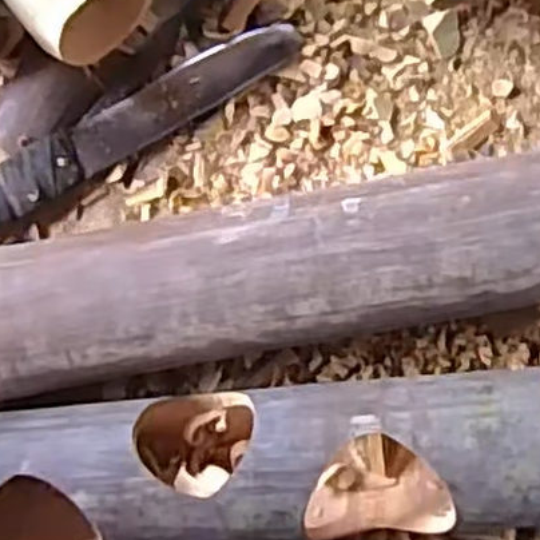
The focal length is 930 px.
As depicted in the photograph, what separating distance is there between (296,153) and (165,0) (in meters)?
0.134

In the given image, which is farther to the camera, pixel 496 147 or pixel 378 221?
pixel 496 147

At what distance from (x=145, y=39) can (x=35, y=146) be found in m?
0.095

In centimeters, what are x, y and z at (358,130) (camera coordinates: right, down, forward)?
(5.4, -8.6, 56.6)

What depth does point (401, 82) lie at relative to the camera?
56.6 centimetres

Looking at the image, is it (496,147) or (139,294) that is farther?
(496,147)

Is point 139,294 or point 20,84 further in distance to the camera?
point 20,84

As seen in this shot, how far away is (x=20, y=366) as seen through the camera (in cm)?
50.2

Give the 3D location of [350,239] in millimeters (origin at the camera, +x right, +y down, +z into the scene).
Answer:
(42, -16, 484)

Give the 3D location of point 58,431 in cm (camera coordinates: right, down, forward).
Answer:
(-11.1, 8.4, 50.2)

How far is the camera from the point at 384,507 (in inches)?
20.85

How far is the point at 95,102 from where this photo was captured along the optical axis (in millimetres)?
572

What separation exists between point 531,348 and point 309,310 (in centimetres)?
14.7

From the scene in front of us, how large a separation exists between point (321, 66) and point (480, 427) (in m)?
0.234

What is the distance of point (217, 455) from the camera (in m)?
0.539

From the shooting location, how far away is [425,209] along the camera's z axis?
48.5 cm

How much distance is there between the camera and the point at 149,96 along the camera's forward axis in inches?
22.49

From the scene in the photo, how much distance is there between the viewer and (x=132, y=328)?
0.496 meters

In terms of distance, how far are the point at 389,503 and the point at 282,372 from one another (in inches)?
3.70

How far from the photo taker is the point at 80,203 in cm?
57.7

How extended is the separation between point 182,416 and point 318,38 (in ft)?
0.791
